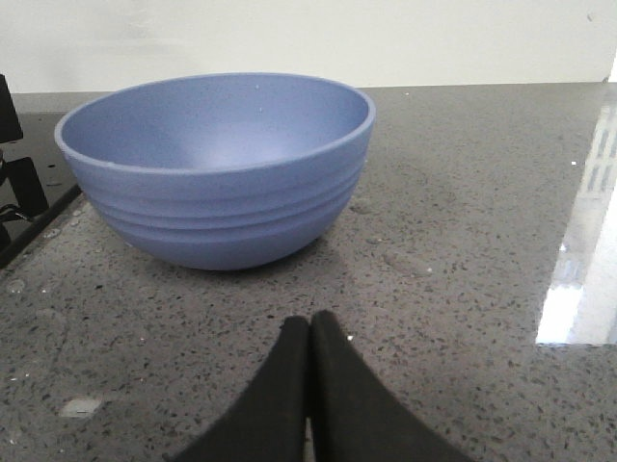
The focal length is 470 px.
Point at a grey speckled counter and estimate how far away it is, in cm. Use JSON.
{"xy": [463, 221], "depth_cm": 27.5}
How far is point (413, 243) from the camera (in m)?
0.256
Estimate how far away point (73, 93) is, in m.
0.539
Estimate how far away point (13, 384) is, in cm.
18.0
